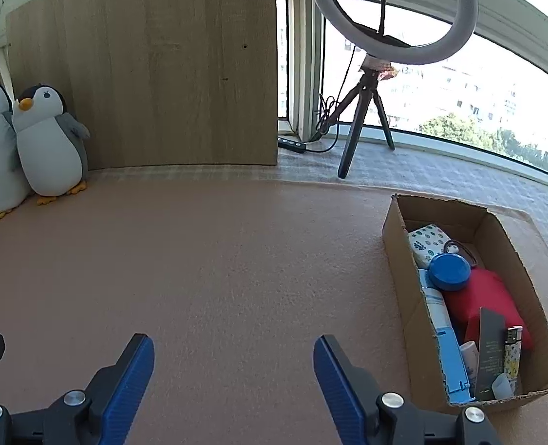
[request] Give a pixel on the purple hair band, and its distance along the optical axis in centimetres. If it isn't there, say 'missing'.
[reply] missing
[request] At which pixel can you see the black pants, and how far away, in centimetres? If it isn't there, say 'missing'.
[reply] missing
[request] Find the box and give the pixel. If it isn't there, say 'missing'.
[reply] (469, 298)
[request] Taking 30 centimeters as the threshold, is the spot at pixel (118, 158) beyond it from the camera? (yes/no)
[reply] Yes.
